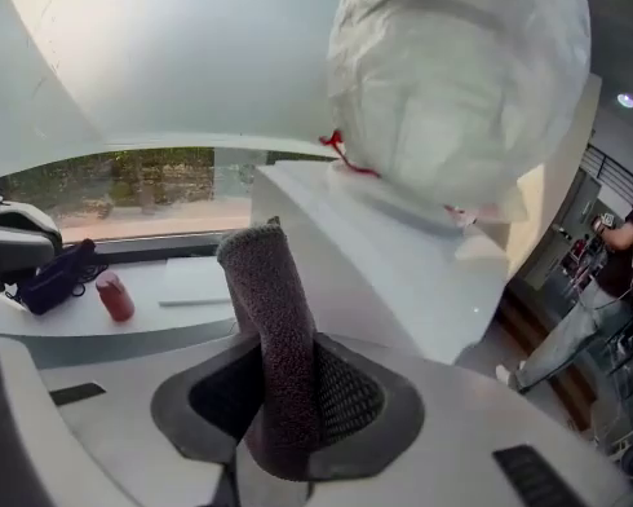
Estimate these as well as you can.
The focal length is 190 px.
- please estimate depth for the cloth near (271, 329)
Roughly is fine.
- About 0.09 m
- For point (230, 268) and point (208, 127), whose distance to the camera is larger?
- Point (208, 127)
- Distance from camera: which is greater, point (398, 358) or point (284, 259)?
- Point (284, 259)
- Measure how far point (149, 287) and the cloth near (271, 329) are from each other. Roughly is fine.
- About 0.66 m
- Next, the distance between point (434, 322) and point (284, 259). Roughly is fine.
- About 0.09 m
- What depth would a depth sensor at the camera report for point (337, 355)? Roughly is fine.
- About 0.08 m
